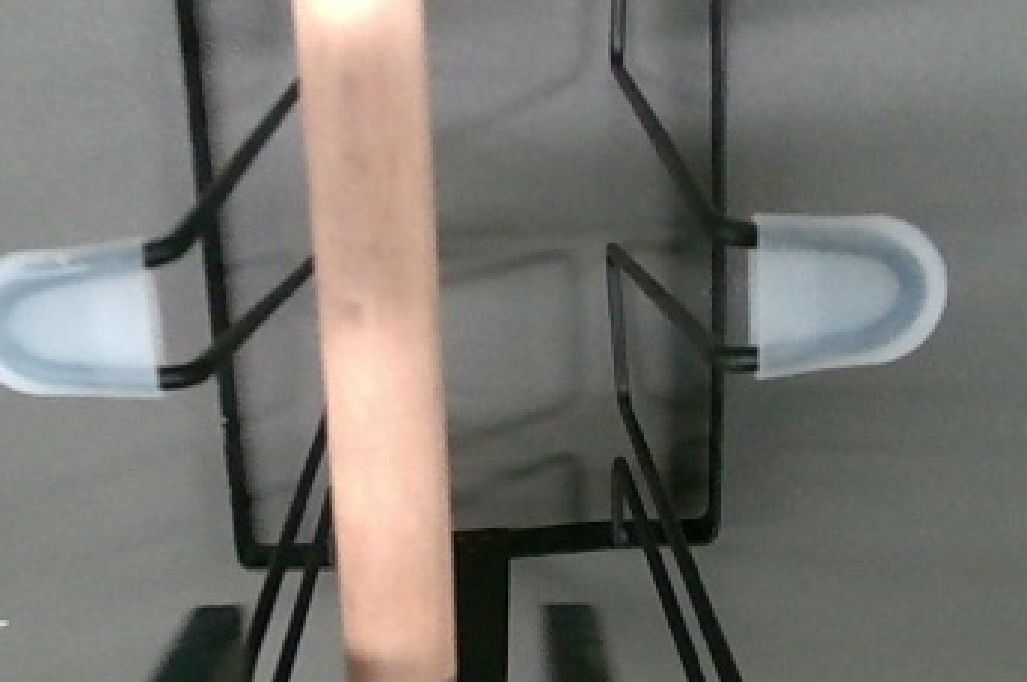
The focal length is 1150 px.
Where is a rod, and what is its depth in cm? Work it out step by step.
Position in the image: (372, 155)
Opposite edges: (317, 275), (438, 268)
Size in pixels = sqrt((438 - 317)^2 + (275 - 268)^2) = 121 px
True size: about 1.3 cm
Distance from the camera = focal length * true size / size in pixels = 1150 * 1.3 / 121 = 12.4 cm
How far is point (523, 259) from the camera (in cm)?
30.4
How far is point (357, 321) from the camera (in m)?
0.123
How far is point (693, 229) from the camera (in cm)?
30.1
